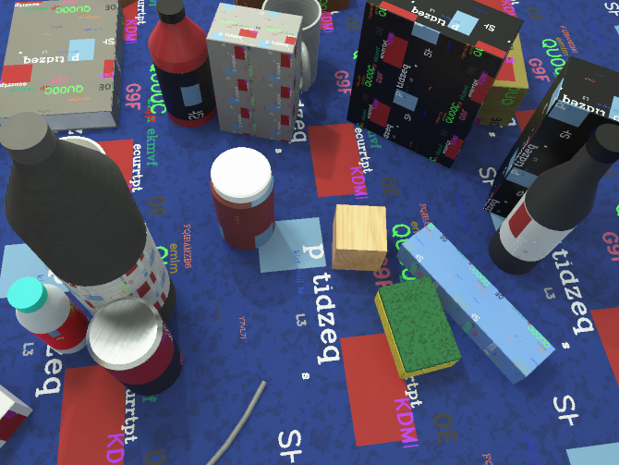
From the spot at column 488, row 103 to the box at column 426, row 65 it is 0.157m.
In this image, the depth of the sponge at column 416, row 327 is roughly 0.586m.
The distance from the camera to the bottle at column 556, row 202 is 0.528m.
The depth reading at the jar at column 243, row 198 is 0.548m.
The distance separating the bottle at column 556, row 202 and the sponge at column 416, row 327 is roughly 0.189m.
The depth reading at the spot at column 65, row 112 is 0.694m.
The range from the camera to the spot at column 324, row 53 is 0.807m.
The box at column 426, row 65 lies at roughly 0.602m from the camera.
